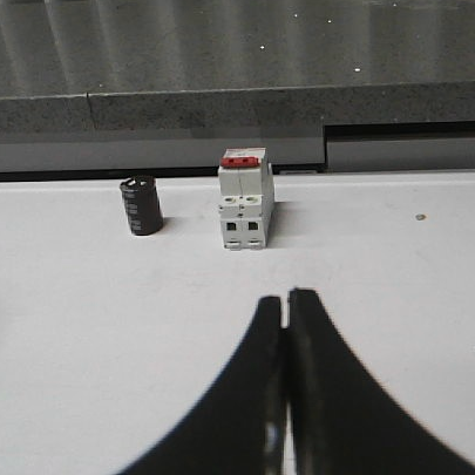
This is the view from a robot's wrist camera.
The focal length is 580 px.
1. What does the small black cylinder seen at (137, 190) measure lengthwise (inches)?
2.0
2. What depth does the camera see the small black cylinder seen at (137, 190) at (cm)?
48.8
